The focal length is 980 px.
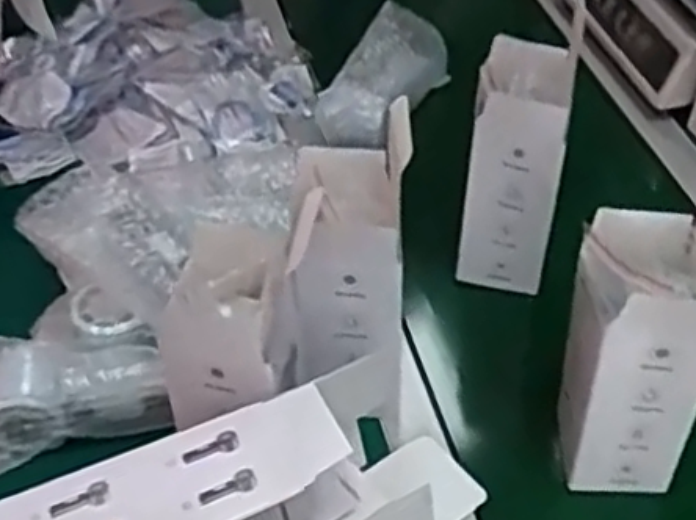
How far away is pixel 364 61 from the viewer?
38.13 inches

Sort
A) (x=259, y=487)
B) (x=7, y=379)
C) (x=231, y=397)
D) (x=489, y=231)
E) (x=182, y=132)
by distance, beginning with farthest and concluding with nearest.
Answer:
(x=182, y=132), (x=489, y=231), (x=7, y=379), (x=231, y=397), (x=259, y=487)

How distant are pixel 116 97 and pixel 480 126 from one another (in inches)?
16.99

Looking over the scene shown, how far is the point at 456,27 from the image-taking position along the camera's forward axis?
137.1 centimetres

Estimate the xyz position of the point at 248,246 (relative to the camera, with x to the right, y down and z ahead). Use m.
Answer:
(-0.058, -0.008, 0.580)

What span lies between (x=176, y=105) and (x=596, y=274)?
20.05 inches

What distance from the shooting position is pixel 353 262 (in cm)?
61.9

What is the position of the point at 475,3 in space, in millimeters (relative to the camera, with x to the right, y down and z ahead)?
(178, -357, 1360)

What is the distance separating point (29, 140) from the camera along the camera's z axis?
0.990 metres

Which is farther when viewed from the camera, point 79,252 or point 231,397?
point 79,252

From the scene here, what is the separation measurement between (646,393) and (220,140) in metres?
0.507

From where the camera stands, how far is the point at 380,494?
59.8 centimetres

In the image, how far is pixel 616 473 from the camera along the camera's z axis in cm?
65.6

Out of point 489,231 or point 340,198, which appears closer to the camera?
point 340,198

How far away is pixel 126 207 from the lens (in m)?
0.742

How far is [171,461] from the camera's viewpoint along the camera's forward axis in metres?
0.535

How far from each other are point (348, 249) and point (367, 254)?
12 mm

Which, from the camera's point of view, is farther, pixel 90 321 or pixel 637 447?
pixel 90 321

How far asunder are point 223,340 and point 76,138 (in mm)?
484

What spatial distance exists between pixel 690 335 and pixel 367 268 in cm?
20.3

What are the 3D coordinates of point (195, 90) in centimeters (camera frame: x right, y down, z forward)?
(-15.3, -17.1, 100.0)

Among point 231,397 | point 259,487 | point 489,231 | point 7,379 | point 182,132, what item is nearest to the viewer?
point 259,487

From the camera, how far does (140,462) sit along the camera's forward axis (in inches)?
21.06
